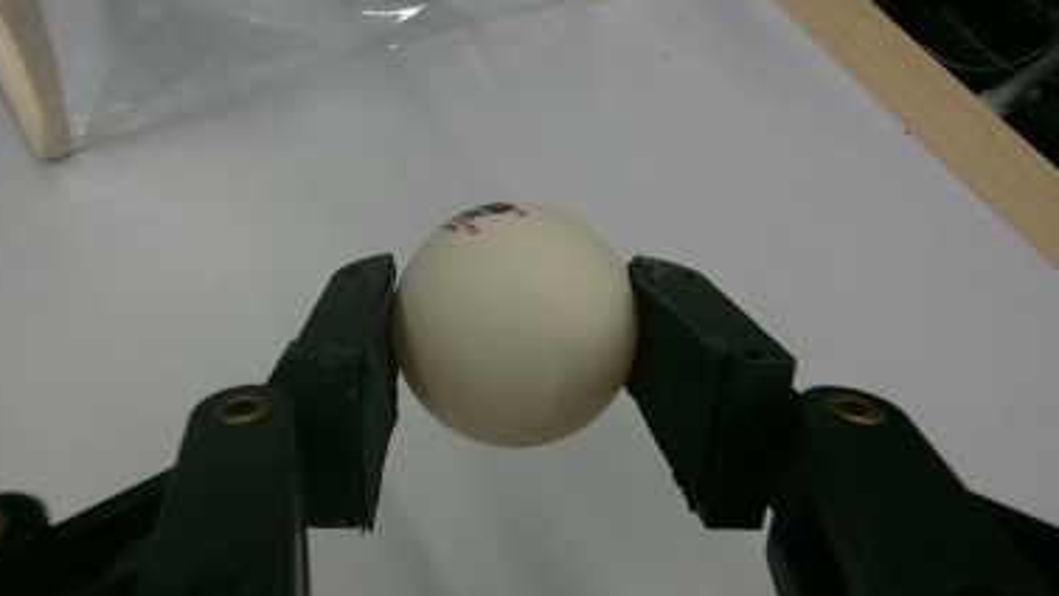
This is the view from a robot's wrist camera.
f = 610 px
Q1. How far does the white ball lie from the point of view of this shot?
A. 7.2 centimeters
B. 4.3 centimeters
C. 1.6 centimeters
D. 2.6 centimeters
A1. A

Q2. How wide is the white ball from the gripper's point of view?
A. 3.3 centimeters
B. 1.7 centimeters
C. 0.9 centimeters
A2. A

